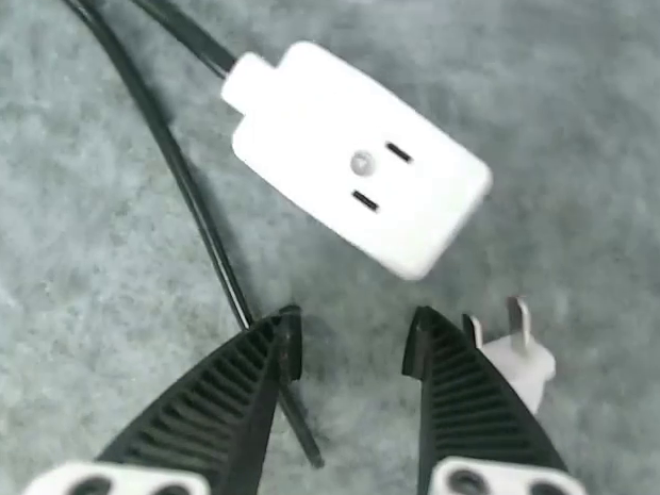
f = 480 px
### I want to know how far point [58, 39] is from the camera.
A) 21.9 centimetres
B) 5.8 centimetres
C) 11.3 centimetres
C

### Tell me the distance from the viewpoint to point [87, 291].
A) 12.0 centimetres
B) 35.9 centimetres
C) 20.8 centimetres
A

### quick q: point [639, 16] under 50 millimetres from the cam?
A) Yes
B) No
B

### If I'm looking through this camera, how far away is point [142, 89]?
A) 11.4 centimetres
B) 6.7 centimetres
A

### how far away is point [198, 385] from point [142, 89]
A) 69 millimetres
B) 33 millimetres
A

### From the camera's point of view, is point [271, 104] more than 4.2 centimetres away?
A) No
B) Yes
B

